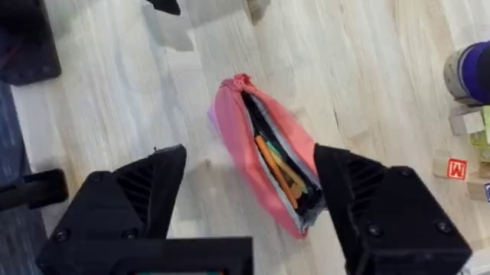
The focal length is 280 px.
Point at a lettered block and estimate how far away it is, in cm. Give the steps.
Pixel: (457, 167)
Edge pixels: (447, 178), (451, 157)
Span in pixels = √((451 - 447)² + (178 - 157)²) = 21 px
True span ≈ 3.2 cm
Distance from the camera = focal length · true span / span in pixels = 280 · 3.2 / 21 = 42.7 cm
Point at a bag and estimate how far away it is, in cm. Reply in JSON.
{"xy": [233, 126], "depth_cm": 34.6}
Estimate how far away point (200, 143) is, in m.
0.416
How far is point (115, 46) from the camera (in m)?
0.411
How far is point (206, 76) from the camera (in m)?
0.421
